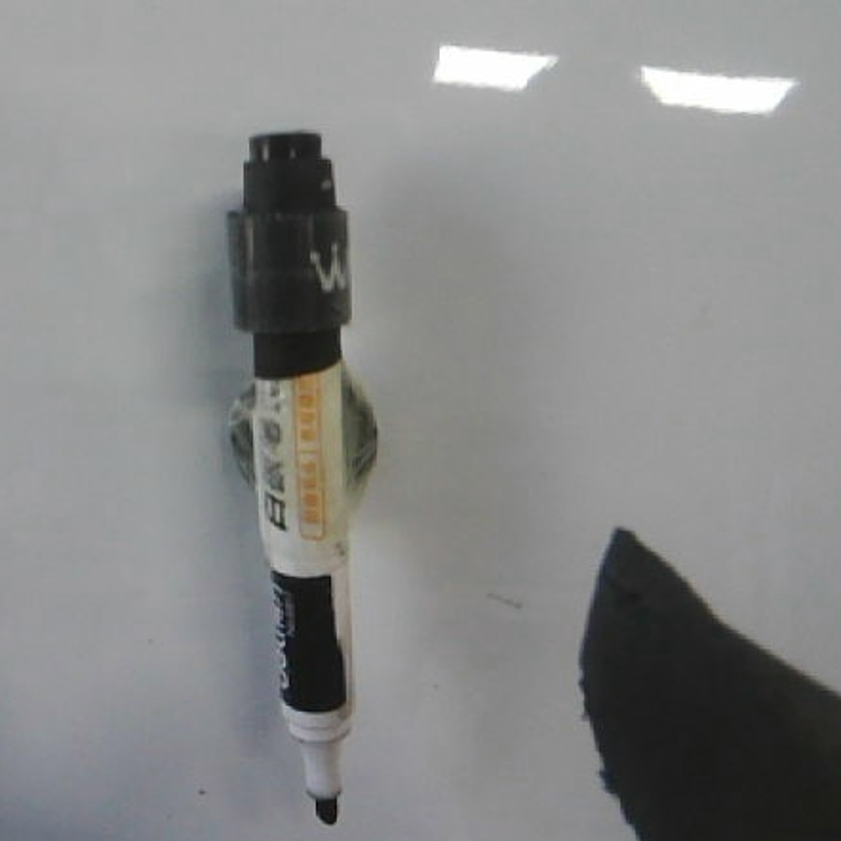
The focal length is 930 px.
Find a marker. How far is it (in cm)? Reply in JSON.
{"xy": [288, 229], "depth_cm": 15.3}
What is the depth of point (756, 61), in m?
0.173
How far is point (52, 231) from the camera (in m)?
0.188
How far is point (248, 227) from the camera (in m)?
0.155
